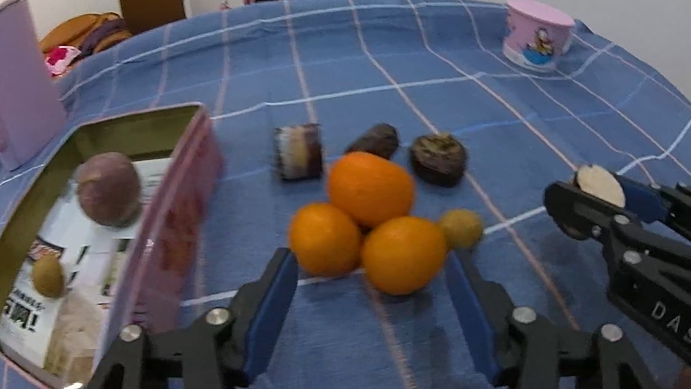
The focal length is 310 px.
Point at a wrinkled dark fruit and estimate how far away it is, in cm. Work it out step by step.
Position in the image: (438, 158)
Opposite edges: (410, 160), (467, 160)
Apparent span = 467 - 410 = 57 px
Actual span ≈ 3.7 cm
Depth = focal length × actual span / apparent span = 310 × 3.7 / 57 = 20.1 cm
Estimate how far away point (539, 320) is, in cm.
7.0
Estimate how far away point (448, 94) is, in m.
0.29
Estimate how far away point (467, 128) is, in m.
0.25
